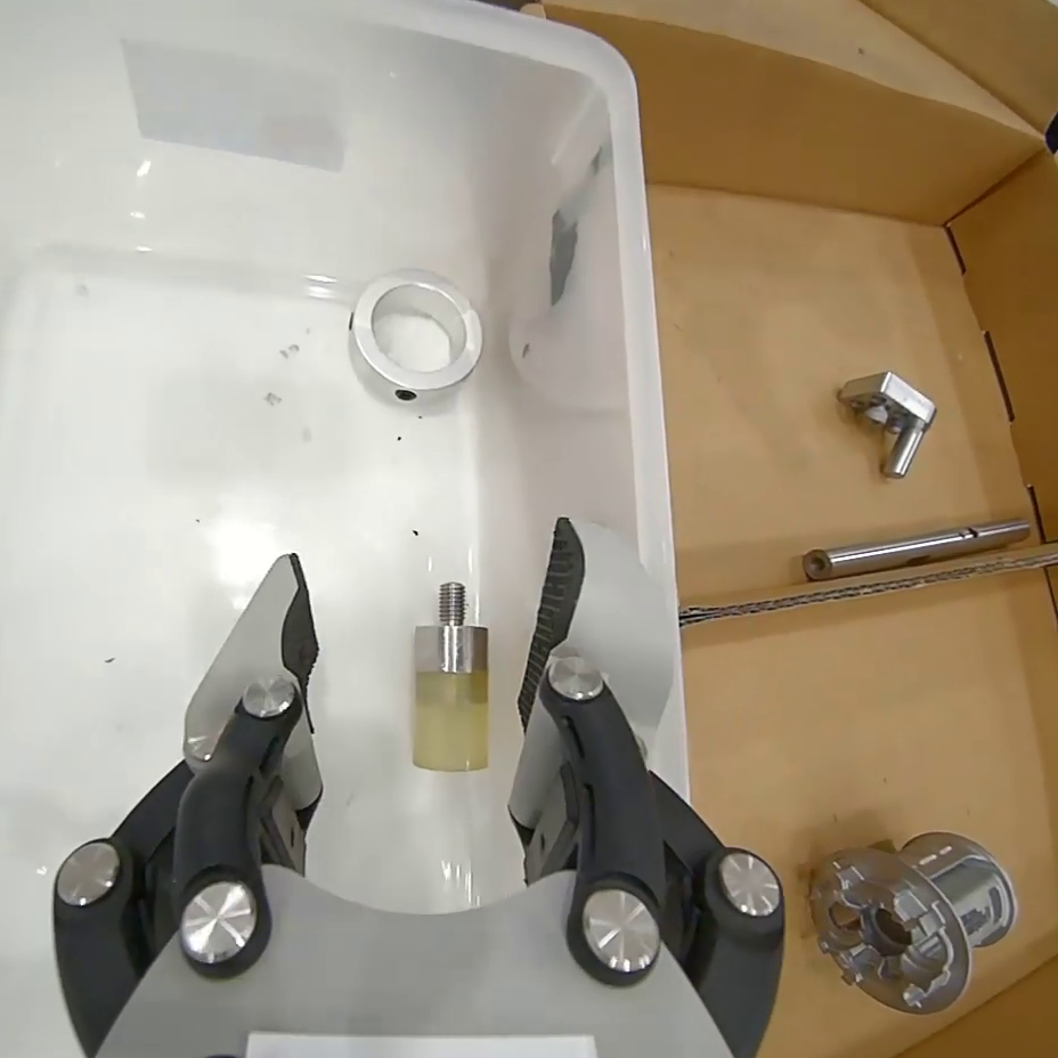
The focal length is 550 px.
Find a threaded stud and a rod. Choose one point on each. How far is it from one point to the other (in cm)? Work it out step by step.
Threaded stud: pixel (452, 697), depth ≈ 17.3 cm
Rod: pixel (916, 546), depth ≈ 24.6 cm
Offset in the image plane ≈ 22.6 cm
Depth offset = 24.6 - 17.3 = 7.3 cm
Straight-line distance = √(offset in the image plane² + depth offset²) = √(22.6² + 7.3²) = 23.7 cm
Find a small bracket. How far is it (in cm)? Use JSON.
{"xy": [892, 414], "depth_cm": 25.2}
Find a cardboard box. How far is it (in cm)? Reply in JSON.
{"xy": [886, 709], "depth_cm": 24.2}
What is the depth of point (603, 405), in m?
0.13
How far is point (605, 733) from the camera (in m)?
0.08
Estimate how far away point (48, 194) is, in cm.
16.3
